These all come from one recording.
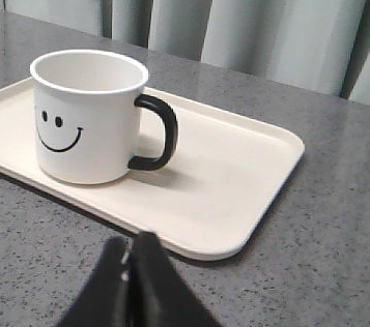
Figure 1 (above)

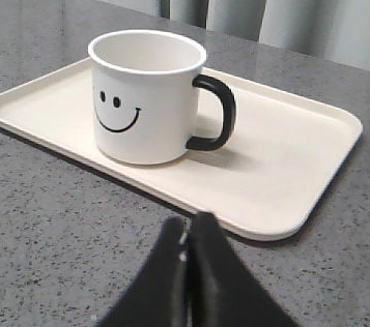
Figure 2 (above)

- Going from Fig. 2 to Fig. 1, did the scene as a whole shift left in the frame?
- Yes.
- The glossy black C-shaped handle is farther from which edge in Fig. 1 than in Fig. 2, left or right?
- Right.
